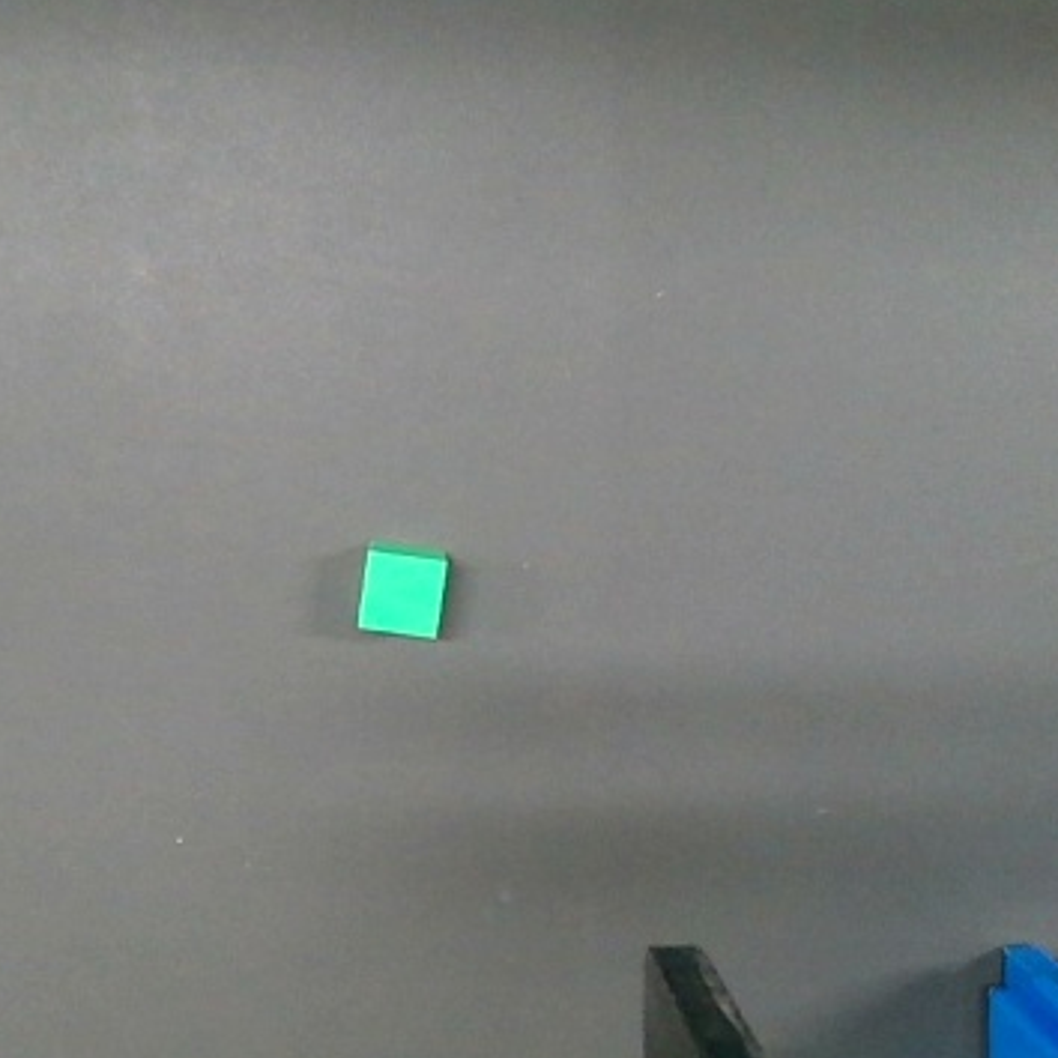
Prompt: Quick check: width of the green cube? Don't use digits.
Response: four centimetres

